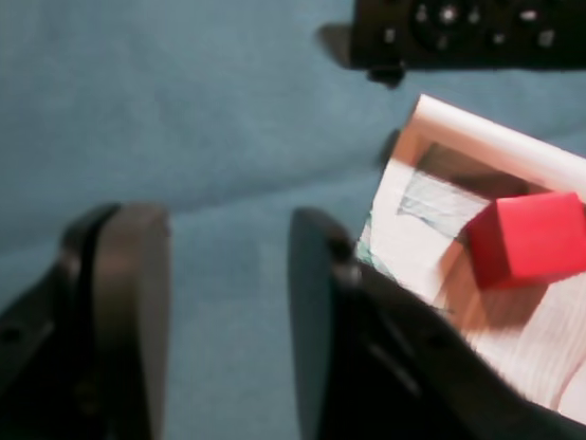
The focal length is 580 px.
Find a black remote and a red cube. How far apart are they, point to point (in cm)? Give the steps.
Black remote: at (445, 16), depth ≈ 24.0 cm
Red cube: at (530, 230), depth ≈ 21.0 cm
Gap in the image plane ≈ 9.3 cm
Depth gap = 24.0 - 21.0 = 3.0 cm
Total distance = sqrt(gap in the image plane^2 + depth gap^2) = sqrt(9.3^2 + 3.0^2) = 9.8 cm
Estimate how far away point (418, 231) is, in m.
0.240
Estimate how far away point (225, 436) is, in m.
0.223
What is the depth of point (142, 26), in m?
0.260
